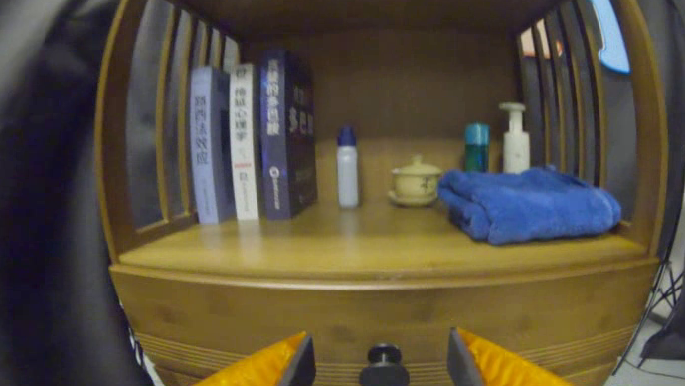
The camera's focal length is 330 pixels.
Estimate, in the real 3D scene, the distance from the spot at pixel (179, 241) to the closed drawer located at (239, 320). 15.9 cm
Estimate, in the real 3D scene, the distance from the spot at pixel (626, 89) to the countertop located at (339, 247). 82.8 cm
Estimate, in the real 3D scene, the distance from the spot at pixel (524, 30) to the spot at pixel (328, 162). 47.6 cm
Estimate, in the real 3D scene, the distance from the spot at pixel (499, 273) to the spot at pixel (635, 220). 17.9 cm
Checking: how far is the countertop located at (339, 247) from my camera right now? 31.3 cm
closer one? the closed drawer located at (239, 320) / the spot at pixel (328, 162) The closed drawer located at (239, 320)
